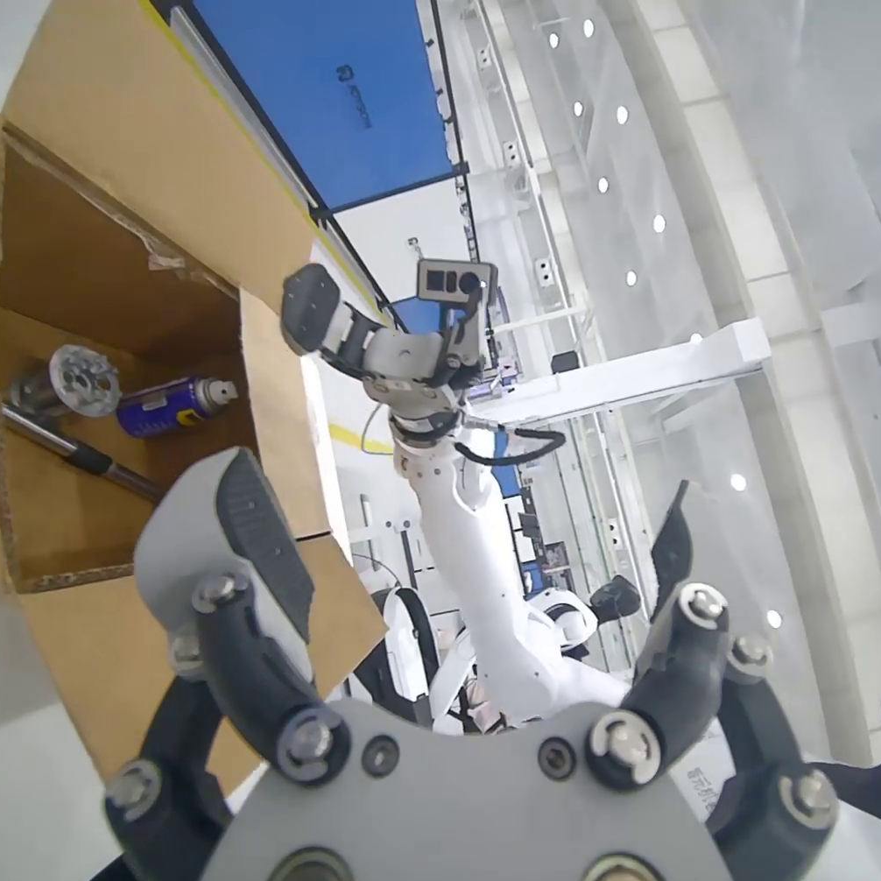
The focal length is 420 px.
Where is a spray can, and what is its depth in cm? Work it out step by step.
Location: (181, 403)
Endpoints: (119, 422), (236, 387)
Size in the image = √((236 - 119)² + (422 - 387)²) = 122 px
Physical size ≈ 11.9 cm
Depth = focal length · physical size / size in the image = 420 · 11.9 / 122 = 41.0 cm
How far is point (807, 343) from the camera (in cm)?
422.4
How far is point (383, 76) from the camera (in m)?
2.046
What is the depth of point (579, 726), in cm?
6.1
